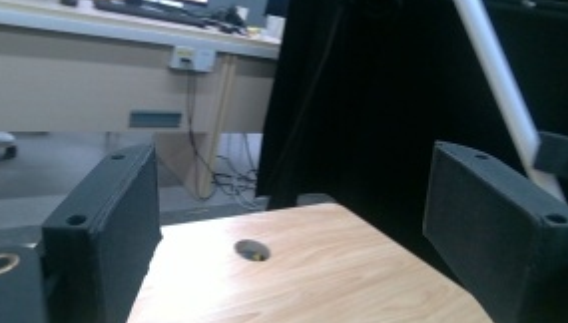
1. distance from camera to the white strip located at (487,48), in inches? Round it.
10 in
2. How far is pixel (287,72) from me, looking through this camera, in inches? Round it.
63 in
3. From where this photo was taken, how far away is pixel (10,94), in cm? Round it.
127 cm
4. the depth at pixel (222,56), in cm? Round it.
167 cm
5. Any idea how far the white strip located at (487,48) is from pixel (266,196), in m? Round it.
1.59 m
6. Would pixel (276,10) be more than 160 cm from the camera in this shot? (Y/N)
Y
